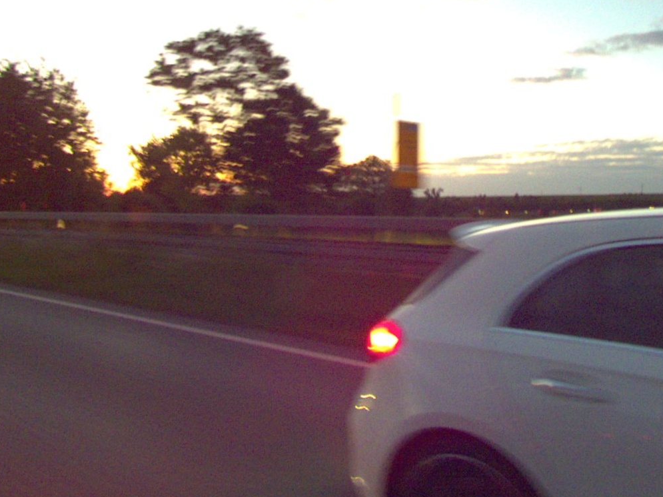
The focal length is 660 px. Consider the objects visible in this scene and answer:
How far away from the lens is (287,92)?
2979cm

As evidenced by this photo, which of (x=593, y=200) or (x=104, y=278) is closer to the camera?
(x=593, y=200)

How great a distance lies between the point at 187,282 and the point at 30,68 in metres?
40.2

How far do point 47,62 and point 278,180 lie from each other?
24937 mm

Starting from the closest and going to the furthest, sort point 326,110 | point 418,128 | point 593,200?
point 593,200 → point 418,128 → point 326,110

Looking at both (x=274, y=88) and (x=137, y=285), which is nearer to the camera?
(x=137, y=285)

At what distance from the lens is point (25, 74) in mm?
45175

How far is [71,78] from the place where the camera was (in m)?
47.9

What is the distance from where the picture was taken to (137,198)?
60165 millimetres

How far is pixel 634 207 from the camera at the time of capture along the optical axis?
2589 millimetres

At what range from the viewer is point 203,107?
2966 centimetres

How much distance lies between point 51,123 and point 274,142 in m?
22.5

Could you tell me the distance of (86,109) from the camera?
163 ft

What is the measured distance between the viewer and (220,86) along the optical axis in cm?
2944

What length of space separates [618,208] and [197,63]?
99.6 feet

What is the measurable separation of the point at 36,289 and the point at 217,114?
21.4 m

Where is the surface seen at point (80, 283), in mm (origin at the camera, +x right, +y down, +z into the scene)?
(-4243, 559, 11439)

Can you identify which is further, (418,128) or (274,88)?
(274,88)

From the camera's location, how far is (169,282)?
10298 mm

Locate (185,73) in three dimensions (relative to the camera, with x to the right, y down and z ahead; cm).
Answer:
(-703, -819, 3156)

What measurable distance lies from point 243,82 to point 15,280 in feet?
75.9

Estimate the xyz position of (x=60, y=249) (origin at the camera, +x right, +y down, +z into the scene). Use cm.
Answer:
(-564, 1, 1406)

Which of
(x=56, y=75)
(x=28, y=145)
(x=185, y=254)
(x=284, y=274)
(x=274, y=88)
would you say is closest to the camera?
(x=284, y=274)
